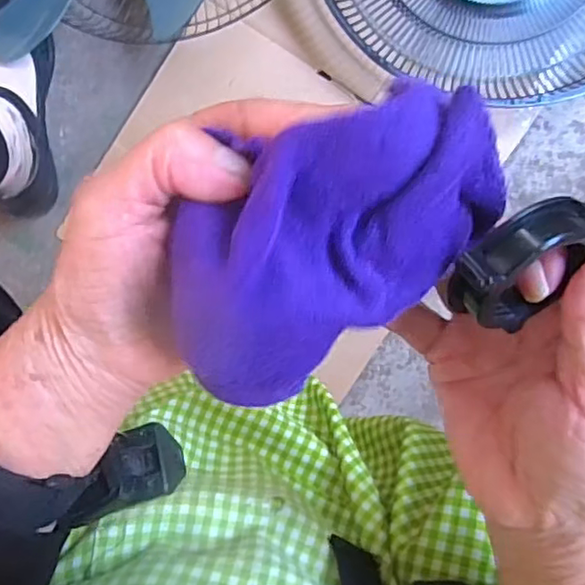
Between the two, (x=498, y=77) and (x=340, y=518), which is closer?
(x=340, y=518)

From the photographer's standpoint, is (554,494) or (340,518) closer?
(554,494)

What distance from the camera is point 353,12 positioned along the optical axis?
609 mm

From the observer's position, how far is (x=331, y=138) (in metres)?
0.155

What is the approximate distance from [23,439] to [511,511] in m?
0.186

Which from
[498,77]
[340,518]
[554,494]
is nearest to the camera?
[554,494]

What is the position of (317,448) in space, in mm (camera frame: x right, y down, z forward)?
(16, 107, 424)

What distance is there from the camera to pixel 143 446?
282 millimetres

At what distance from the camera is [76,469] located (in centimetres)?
23.8

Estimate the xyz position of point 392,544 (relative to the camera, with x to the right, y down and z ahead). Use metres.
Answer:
(0.056, 0.144, 0.357)

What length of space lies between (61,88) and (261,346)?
567 mm

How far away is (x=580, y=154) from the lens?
2.155 feet

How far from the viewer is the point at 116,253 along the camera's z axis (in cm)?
17.6

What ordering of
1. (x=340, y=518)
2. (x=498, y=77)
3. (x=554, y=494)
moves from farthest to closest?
(x=498, y=77) > (x=340, y=518) > (x=554, y=494)

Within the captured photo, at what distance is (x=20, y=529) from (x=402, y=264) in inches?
7.18

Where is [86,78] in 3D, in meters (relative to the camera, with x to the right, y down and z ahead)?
(-0.231, -0.239, 0.621)

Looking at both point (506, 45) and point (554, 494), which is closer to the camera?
point (554, 494)

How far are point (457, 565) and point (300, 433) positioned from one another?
0.135 metres

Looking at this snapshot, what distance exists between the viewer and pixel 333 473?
0.420 m

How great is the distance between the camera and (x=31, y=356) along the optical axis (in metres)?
0.208

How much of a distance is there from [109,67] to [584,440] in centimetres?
59.5

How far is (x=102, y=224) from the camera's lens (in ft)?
0.567

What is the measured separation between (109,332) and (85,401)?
39 millimetres
